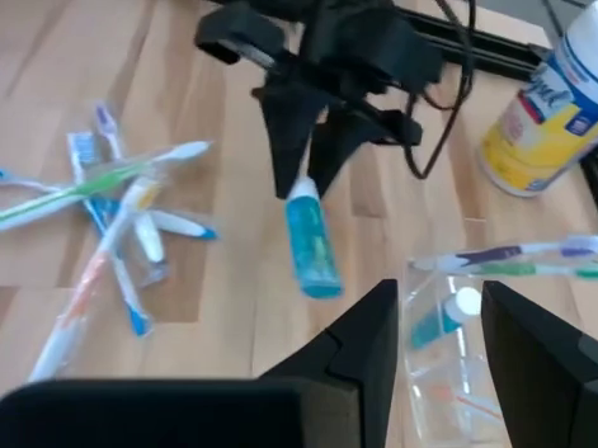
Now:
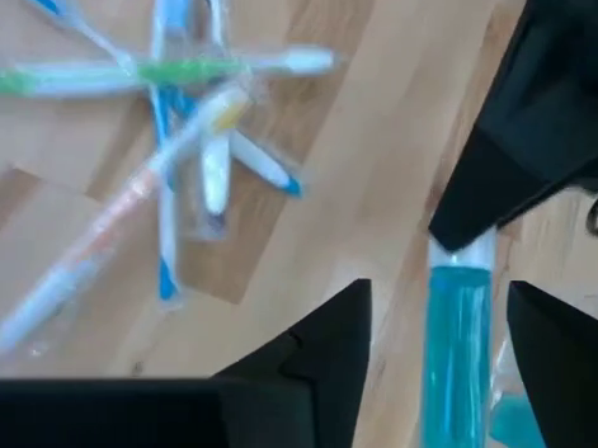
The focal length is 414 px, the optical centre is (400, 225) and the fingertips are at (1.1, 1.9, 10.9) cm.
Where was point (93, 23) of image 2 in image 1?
[25, 176]
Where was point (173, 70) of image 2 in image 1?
[95, 183]
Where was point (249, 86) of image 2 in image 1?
[154, 175]
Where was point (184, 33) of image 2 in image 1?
[95, 160]
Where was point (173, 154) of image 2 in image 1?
[114, 233]
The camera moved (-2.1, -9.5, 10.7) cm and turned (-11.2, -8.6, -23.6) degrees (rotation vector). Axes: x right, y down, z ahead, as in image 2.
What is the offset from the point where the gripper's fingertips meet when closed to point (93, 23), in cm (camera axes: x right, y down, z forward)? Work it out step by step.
In image 1: (25, 176)
Lens distortion: small
Corrected for the turn = (25, 176) rotated by (11.2, 8.6, 23.6) degrees = (164, -28)
Disparity in x = 164 - 93 = 71 px
Pixels from centre = 164 - 400 = -236 px
Depth = (focal length * move right - pixels from centre * move ahead) / disparity = (414 * (-2.1) - (-236) * 10.7) / 71 = (-869.4 - (-2525.2)) / 71 = 1655.8 / 71 = 23.3 cm
Right of the camera: about -17.5 cm
Down from the camera: about -11.6 cm
Offset = (right, down, depth) - fingertips = (-17.5, -11.6, 23.3) - (1.1, 1.9, 10.9) = (-18.6, -13.5, 12.4) cm
If I closed now, would that point be between the fingertips? no
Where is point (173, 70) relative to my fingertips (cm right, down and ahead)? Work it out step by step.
In image 1: (95, 183)
Lens distortion: small
Corrected for the turn = (95, 183) rotated by (11.2, 8.6, 23.6) degrees = (220, 2)
Disparity in y = 2 - 70 = -68 px
Pixels from centre = 2 - 225 = -223 px
Depth = (focal length * move down - pixels from centre * move ahead) / disparity = (414 * (-9.5) - (-223) * 10.7) / (-68) = (-3933 - (-2386.1)) / (-68) = -1546.9 / (-68) = 22.7 cm
Right of the camera: about -12.7 cm
Down from the camera: about -8.6 cm
Offset = (right, down, depth) - fingertips = (-12.7, -8.6, 22.7) - (1.1, 1.9, 10.9) = (-13.8, -10.5, 11.8) cm
If I closed now, would that point be between the fingertips? no
